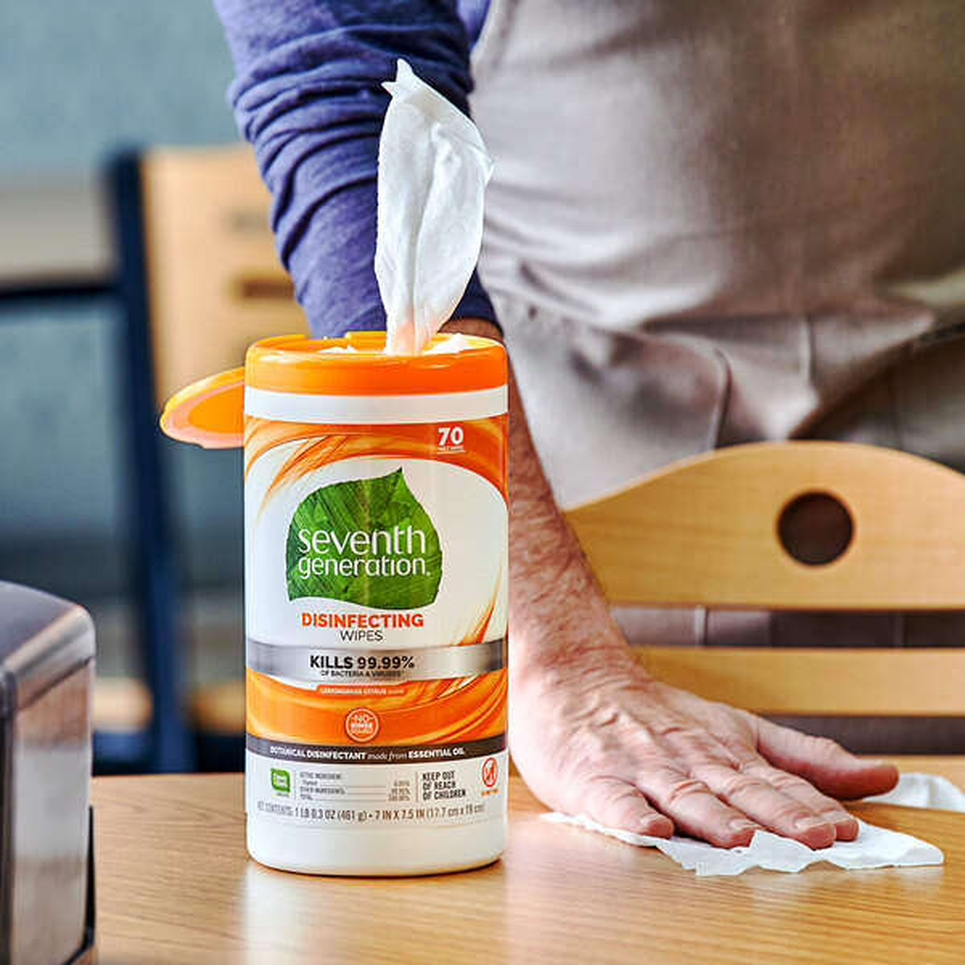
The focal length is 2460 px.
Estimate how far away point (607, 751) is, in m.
1.05
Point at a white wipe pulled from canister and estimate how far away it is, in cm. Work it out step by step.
Position in the image: (427, 211)
Endpoints: (417, 353), (430, 89)
Span in pixels = √((430 − 417)² + (353 − 89)²) = 264 px
Actual span ≈ 10.0 cm
Distance from the camera = focal length × actual span / span in pixels = 2460 × 10.0 / 264 = 93.2 cm
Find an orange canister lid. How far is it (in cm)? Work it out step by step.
Position in the image: (325, 377)
Endpoints: (164, 409), (502, 348)
Span in pixels = √((502 − 164)² + (409 − 348)²) = 343 px
Actual span ≈ 12.7 cm
Distance from the camera = focal length × actual span / span in pixels = 2460 × 12.7 / 343 = 91.1 cm
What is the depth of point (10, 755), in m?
0.78
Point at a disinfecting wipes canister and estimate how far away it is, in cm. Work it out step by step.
Position in the image: (373, 603)
Endpoints: (373, 333), (378, 874)
Span in pixels = √((378 − 373)² + (874 − 333)²) = 541 px
Actual span ≈ 20.0 cm
Distance from the camera = focal length × actual span / span in pixels = 2460 × 20.0 / 541 = 90.9 cm
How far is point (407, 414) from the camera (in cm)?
89.6
